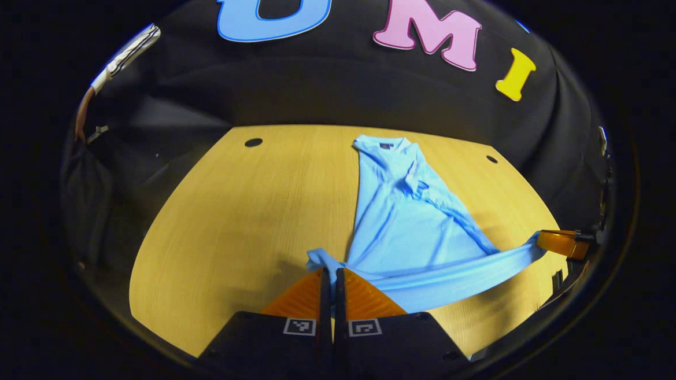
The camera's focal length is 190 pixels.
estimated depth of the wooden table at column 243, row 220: 0.278 m
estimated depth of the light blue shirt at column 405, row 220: 0.292 m
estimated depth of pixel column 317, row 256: 0.158 m
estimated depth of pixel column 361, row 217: 0.293 m
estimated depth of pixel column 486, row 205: 0.338 m
